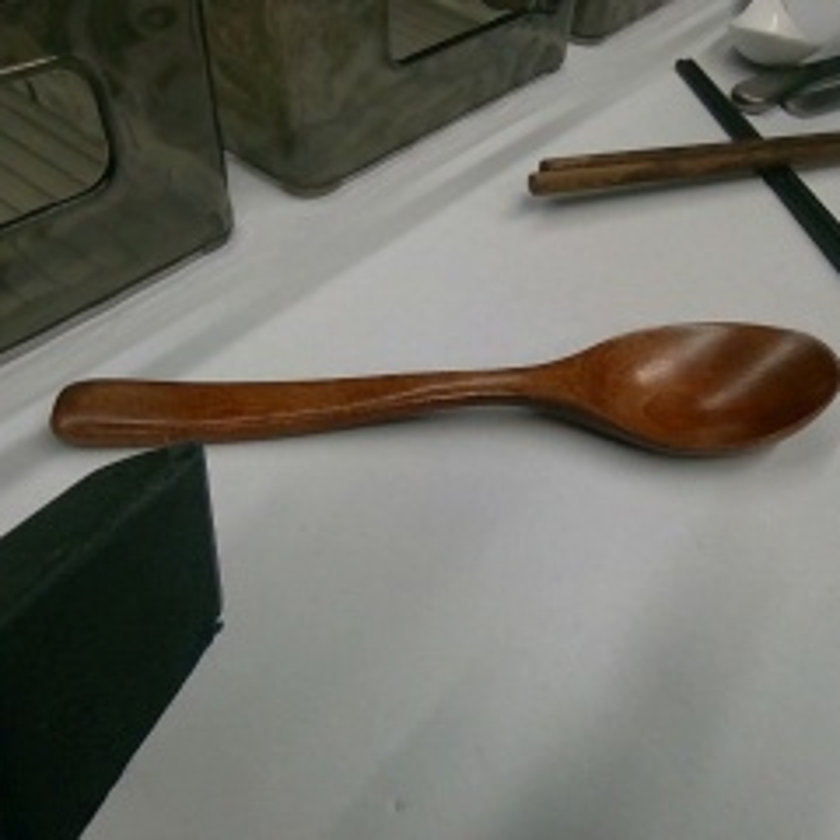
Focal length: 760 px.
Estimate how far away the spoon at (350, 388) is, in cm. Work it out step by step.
Real span: about 18.0 cm
Endpoints: (68, 388), (838, 388)
Span in the image = 838 - 68 = 770 px
Depth = focal length * real span / span in the image = 760 * 18.0 / 770 = 17.8 cm
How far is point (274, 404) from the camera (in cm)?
17.5
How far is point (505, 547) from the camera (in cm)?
16.6
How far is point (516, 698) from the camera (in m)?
0.145
